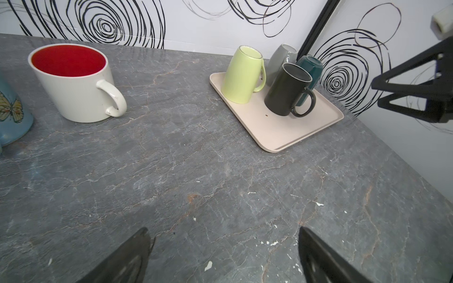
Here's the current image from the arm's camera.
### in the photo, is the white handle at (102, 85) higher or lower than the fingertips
Higher.

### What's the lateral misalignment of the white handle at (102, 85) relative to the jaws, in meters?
Left: 0.175 meters.

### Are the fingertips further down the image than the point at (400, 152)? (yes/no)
Yes.

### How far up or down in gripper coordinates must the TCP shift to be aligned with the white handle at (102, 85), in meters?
Up: 0.055 meters.

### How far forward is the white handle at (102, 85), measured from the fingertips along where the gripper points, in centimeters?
17.6 centimeters.

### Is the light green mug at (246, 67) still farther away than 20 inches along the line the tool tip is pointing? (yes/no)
No.

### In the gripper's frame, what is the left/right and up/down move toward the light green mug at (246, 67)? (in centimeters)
Right: 4.7 centimeters and up: 7.0 centimeters.

